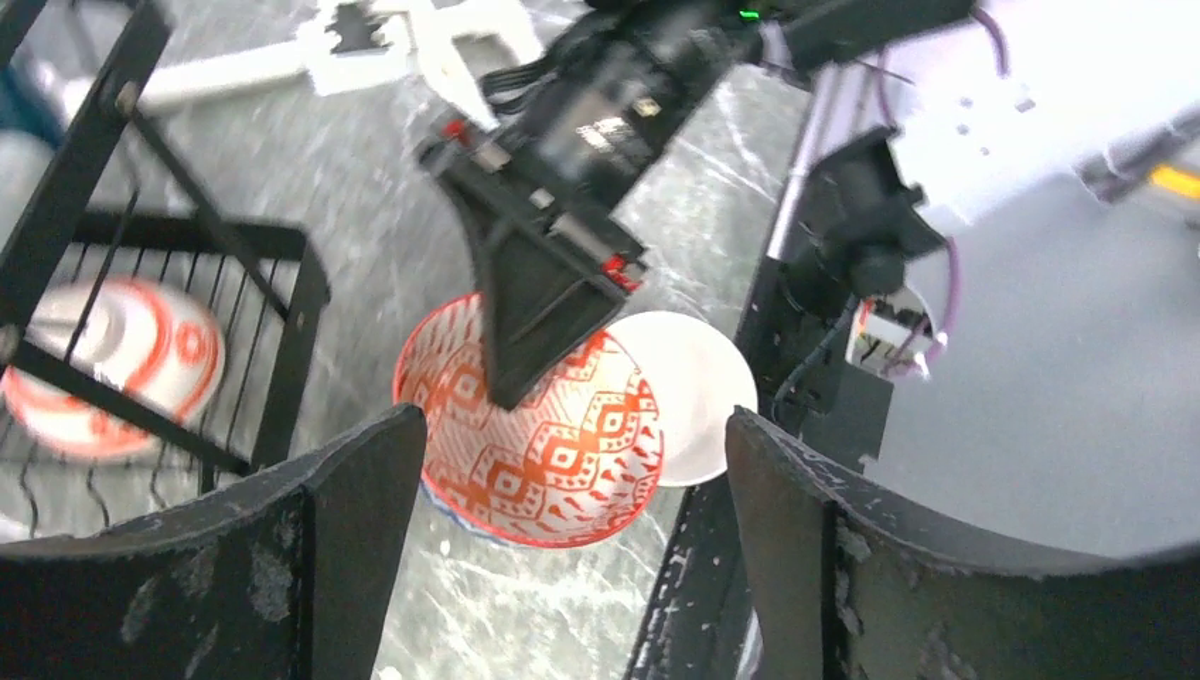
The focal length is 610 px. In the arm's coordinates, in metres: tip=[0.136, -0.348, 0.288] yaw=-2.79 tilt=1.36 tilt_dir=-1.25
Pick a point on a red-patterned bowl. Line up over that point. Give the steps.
Red-patterned bowl: at (544, 471)
Where the gripper would land: (544, 518)
Offset right in the image ≈ -0.001 m
Offset up in the image ≈ 0.024 m
Image right, in the arm's axes = (cos(yaw), sin(yaw)) = (cos(-2.79), sin(-2.79)) = (-0.939, -0.344)
Image up, in the arm's axes = (-sin(yaw), cos(yaw)) = (0.344, -0.939)
Move = offset right × image right + offset up × image up = -0.001 × (-0.939, -0.344) + 0.024 × (0.344, -0.939) = (0.009, -0.022) m
Goal = tip + move = (0.136, -0.348) + (0.009, -0.022) = (0.145, -0.370) m
Distance to move = √(0.009² + (-0.022)²) = 0.024 m
Already lined up (within 0.02 m)? 0.024 ≥ 0.02, so no
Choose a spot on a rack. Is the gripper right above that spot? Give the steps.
Rack: at (244, 262)
Where the gripper would land: (544, 518)
Offset right in the image ≈ -0.160 m
Offset up in the image ≈ 0.122 m
Image right, in the arm's axes = (cos(yaw), sin(yaw)) = (cos(-2.79), sin(-2.79)) = (-0.939, -0.344)
Image up, in the arm's axes = (-sin(yaw), cos(yaw)) = (0.344, -0.939)
Move = offset right × image right + offset up × image up = -0.160 × (-0.939, -0.344) + 0.122 × (0.344, -0.939) = (0.192, -0.060) m
Goal = tip + move = (0.136, -0.348) + (0.192, -0.060) = (0.328, -0.408) m
Distance to move = √(0.192² + (-0.060)²) = 0.201 m
Lined up (within 0.02 m)? 0.201 ≥ 0.02, so no
